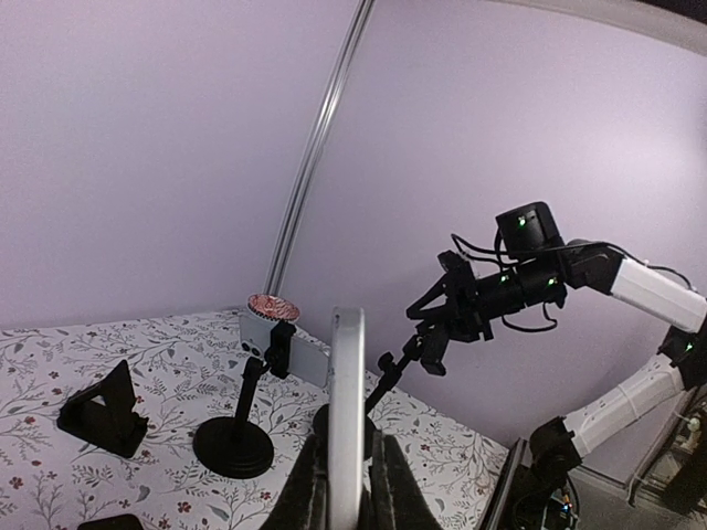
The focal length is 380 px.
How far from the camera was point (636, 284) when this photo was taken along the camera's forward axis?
39.1 centimetres

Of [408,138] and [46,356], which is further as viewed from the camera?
[408,138]

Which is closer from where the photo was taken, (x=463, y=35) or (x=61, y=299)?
(x=61, y=299)

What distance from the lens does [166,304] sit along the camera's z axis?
753 mm

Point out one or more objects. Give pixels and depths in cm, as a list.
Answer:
- phone [348, 399]: 8.0 cm

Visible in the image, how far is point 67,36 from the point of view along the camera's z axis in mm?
392

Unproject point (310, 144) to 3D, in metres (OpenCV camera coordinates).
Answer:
(-0.102, -0.301, 0.946)

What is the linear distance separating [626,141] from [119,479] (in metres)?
0.977

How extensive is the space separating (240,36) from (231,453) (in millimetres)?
741

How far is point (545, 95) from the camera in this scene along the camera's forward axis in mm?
663

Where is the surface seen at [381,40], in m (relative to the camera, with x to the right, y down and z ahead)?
(0.082, -0.567, 0.860)

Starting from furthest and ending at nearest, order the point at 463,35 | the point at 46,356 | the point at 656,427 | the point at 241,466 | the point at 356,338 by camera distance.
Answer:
the point at 463,35
the point at 656,427
the point at 46,356
the point at 241,466
the point at 356,338

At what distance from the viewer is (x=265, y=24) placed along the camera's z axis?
0.686 meters

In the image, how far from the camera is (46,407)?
0.363 meters

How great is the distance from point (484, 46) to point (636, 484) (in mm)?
1015

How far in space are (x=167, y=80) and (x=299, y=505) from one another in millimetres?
707

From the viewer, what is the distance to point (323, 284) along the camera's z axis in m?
0.953

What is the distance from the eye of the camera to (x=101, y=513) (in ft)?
0.889
